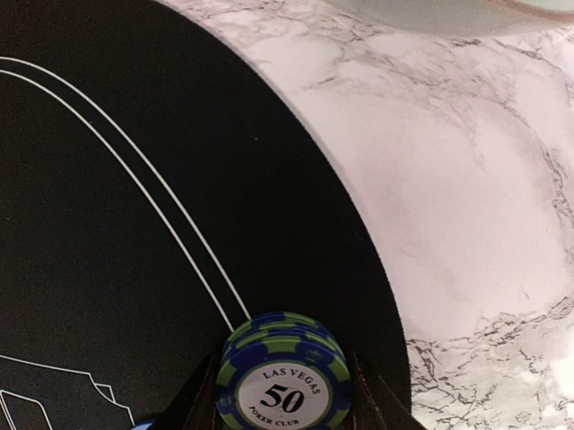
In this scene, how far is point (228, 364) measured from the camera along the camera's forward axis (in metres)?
0.078

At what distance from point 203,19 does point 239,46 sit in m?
0.019

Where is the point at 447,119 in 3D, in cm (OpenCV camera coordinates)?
(6.1, -3.4, 9.8)

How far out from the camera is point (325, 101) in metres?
0.097

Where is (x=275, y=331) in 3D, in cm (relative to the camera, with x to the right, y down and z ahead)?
(-0.1, 3.3, 8.2)

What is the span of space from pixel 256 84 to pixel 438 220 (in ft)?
0.253

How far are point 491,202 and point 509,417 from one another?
11.0cm

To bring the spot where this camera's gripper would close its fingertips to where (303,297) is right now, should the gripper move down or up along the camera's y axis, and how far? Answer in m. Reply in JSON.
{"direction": "up", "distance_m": 0.025}

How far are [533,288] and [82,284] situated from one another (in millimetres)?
180

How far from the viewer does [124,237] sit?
9.4 cm

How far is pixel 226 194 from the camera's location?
0.095 metres

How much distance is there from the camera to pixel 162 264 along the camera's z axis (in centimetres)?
9.4

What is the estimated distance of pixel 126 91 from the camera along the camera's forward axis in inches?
3.69

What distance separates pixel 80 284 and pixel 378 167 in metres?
0.112

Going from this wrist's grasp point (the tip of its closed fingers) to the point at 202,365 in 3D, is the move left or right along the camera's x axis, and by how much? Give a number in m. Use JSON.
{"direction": "left", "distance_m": 0.025}

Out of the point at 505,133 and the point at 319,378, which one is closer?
the point at 319,378

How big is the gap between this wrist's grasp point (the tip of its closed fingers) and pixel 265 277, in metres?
0.032

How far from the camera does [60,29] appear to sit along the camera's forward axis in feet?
0.304

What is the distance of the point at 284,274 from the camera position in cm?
9.5

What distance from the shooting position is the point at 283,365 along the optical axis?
0.254ft

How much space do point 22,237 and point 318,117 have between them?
12.1cm

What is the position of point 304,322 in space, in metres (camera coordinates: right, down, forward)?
(0.007, 0.033, 0.089)

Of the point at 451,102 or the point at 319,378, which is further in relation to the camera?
the point at 451,102

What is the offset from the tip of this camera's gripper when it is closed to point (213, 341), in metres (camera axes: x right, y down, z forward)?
(-0.023, -0.010, 0.001)
